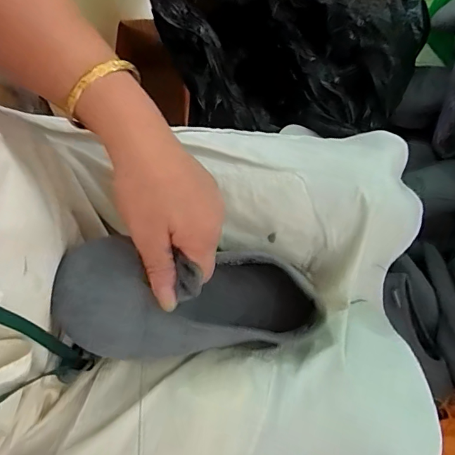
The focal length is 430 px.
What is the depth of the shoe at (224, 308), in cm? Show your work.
Edge pixels: (51, 296), (311, 298)
Physical size parallel to the image plane ≈ 21.8 cm
Size in the image = sqrt((311 - 51)^2 + (298 - 296)^2) = 260 px
Depth = focal length * physical size / size in the image = 430 * 21.8 / 260 = 36.1 cm
